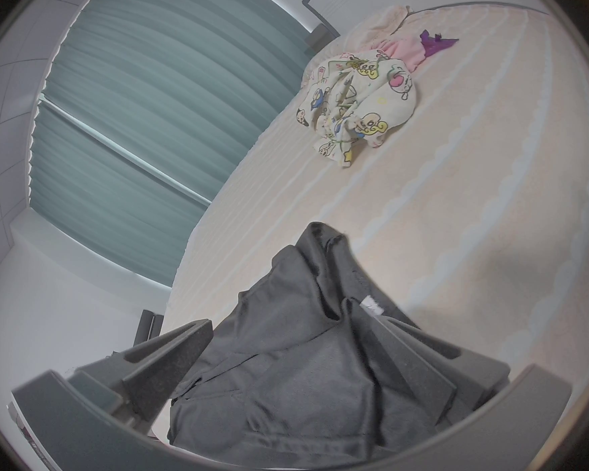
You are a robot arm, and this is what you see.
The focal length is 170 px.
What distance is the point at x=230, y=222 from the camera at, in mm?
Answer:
Approximately 569 millimeters
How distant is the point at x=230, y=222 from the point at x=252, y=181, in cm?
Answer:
Approximately 17.1 centimeters
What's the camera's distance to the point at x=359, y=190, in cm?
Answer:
Approximately 20.9 centimeters
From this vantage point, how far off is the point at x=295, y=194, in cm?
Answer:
Approximately 32.1 centimeters
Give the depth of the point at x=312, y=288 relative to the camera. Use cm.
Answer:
Approximately 15.7 centimeters
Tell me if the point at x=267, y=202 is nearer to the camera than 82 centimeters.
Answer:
Yes
